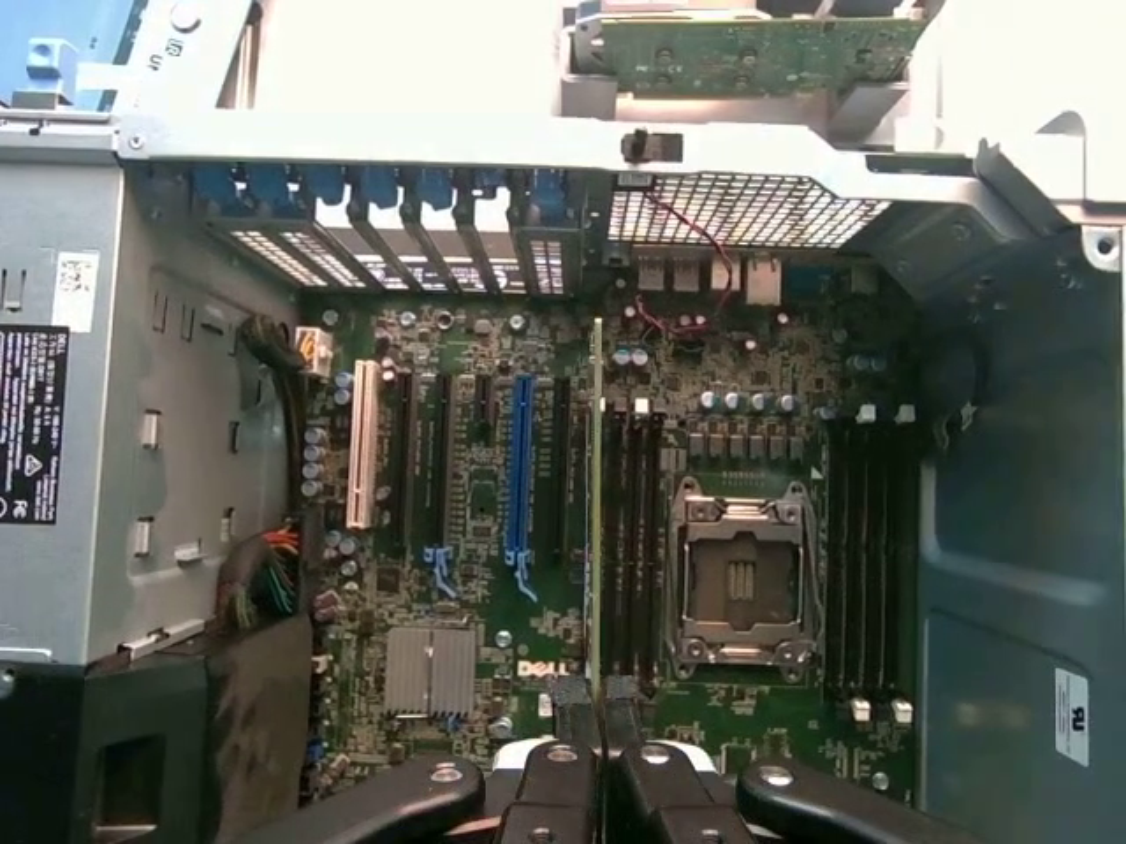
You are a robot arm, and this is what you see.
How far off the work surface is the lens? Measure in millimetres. 362 millimetres
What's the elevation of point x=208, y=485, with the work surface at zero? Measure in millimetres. 75 millimetres
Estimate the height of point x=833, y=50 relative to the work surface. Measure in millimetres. 63 millimetres
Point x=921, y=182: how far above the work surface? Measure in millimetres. 143 millimetres
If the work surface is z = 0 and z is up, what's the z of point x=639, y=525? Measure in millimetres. 0 millimetres
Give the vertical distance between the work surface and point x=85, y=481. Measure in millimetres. 143 millimetres
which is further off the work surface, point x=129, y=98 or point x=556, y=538 point x=129, y=98
